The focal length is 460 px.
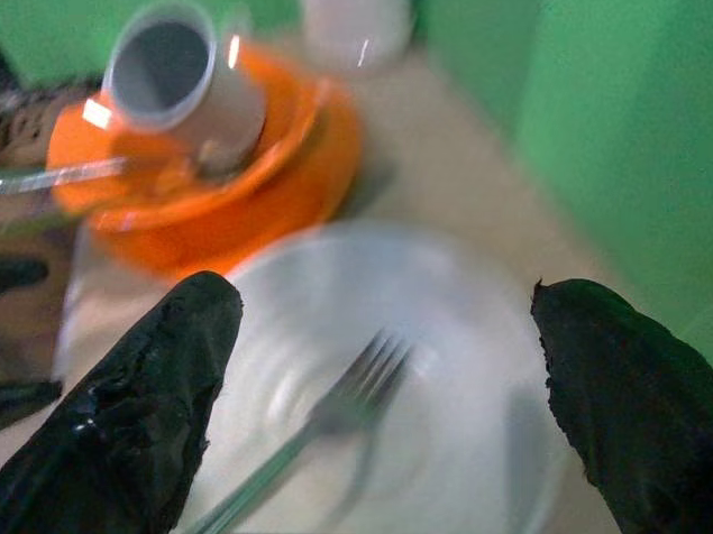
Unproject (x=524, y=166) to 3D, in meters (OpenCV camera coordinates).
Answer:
(0.110, -0.066, 0.294)

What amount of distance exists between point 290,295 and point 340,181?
10.8 centimetres

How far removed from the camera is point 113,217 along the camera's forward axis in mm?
259

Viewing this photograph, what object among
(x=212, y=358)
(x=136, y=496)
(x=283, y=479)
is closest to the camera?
(x=136, y=496)

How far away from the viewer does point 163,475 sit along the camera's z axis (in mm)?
65

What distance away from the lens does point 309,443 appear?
0.718 feet

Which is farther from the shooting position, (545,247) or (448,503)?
(545,247)

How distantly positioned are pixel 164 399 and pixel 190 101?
24.4 cm

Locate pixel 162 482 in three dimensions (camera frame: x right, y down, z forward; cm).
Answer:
(-2.8, 3.1, 6.5)

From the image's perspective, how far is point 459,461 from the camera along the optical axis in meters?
0.202

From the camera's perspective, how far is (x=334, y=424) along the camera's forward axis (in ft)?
0.728

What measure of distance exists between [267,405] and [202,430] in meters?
0.160

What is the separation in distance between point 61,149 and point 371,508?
12.39 inches

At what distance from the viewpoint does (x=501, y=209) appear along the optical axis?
293 mm

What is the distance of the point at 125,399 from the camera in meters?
0.064

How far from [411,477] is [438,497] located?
0.046 ft

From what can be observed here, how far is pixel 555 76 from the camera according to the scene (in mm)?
238

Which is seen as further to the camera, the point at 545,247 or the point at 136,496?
the point at 545,247

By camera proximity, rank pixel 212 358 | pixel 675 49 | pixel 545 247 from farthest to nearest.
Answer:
pixel 545 247 → pixel 675 49 → pixel 212 358

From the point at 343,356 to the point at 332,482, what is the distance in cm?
6.1

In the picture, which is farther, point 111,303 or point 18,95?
point 18,95

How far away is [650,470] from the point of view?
6.4cm

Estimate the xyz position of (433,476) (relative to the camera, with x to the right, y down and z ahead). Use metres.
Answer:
(0.034, 0.092, 0.201)
